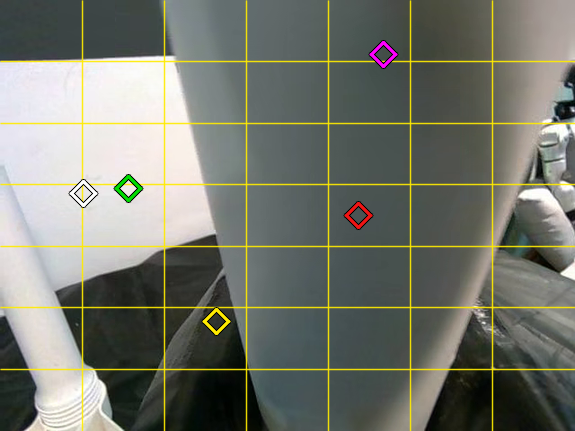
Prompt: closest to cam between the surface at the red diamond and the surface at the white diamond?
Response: That's the surface at the red diamond.

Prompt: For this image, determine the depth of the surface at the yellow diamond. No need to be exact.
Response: Estimated at 7 cm.

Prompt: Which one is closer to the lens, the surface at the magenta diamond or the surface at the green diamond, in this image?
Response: The surface at the magenta diamond is closer.

